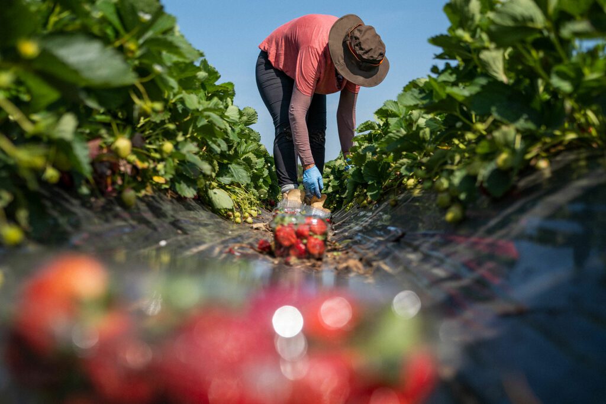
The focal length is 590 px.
Can I get the width of the container filled with strawberries at (297, 236), in meters?
Answer:
I'd put it at 0.12 meters.
Can I get the width of the worker picking strawberries at (306, 89), in meters?
Answer:
I'd put it at 0.49 meters.
Which sits in front relative to the camera, the container filled with strawberries at (297, 236) or the pink long-sleeve shirt?
Answer:
The container filled with strawberries is the nearer one.
